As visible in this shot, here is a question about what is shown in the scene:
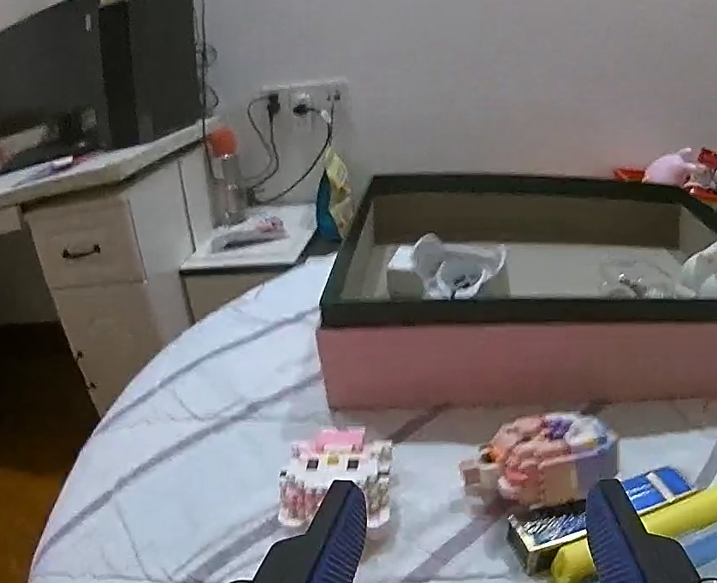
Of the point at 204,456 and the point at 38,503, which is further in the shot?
the point at 38,503

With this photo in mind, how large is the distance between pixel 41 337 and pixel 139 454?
2.06 m

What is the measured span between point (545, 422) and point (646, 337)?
7.1cm

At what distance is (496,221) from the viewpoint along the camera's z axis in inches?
16.95

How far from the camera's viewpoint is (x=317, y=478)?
18.6 centimetres

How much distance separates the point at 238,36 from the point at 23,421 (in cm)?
131.4

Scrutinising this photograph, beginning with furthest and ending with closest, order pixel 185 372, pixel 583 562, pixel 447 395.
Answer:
1. pixel 185 372
2. pixel 447 395
3. pixel 583 562

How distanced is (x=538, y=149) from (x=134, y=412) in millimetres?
1306

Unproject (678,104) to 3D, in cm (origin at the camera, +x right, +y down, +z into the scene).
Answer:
(85.0, -55.3, 120.2)

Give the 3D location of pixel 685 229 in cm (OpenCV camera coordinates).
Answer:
(27.8, -6.2, 39.1)

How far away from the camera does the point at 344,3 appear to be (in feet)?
4.09

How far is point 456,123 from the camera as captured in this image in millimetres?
1343

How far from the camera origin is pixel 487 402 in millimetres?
249

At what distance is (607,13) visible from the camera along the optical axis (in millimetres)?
1139

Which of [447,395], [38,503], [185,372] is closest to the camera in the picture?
[447,395]

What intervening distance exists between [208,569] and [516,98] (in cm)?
135.5

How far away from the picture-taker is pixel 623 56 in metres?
1.18

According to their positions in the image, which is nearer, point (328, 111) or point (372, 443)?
point (372, 443)

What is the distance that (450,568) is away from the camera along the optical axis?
16.6cm

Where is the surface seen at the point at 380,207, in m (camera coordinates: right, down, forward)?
(0.017, -0.071, 0.441)

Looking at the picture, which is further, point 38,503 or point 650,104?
point 650,104

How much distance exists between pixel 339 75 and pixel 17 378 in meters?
1.53

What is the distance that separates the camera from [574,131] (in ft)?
4.25
